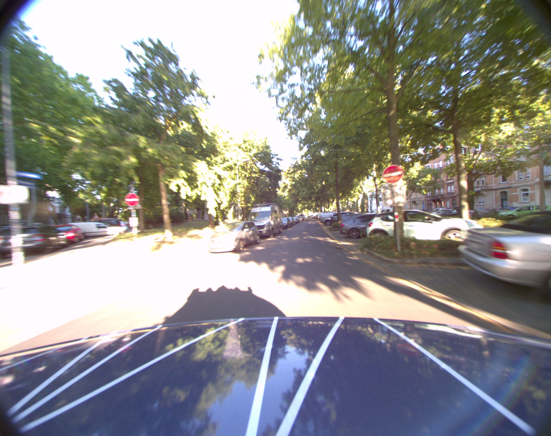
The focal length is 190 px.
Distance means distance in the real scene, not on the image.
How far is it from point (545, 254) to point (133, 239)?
17276 millimetres

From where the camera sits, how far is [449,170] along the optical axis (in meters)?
23.4

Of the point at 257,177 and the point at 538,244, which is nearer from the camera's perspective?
the point at 538,244

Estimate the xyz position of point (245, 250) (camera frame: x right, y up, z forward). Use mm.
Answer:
(-1666, -1637, 10460)

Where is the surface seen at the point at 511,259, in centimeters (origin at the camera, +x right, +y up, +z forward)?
(364, -61, 299)

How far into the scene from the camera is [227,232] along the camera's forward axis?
35.9 feet

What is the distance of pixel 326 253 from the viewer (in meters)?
8.58

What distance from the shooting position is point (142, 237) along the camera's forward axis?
45.0 feet

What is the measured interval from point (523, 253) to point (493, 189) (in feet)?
167

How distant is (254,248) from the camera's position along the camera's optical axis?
10689mm

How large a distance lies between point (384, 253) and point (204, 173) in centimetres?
1104

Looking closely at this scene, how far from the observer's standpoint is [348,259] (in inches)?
289

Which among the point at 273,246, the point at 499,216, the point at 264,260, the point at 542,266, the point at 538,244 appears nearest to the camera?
the point at 542,266

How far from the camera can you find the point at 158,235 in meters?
14.3

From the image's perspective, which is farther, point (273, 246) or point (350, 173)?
point (350, 173)

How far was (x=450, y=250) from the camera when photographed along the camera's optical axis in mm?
5795

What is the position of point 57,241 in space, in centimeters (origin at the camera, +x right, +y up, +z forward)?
(-1248, -123, 1103)

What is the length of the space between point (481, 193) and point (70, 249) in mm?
60739

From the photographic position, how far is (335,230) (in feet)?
57.6

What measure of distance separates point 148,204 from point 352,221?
17.8m

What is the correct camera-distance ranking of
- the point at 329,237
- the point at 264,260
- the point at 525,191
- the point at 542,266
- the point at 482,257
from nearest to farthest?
the point at 542,266 < the point at 482,257 < the point at 264,260 < the point at 329,237 < the point at 525,191

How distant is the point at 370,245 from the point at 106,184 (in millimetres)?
16587

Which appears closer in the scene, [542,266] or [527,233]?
[542,266]
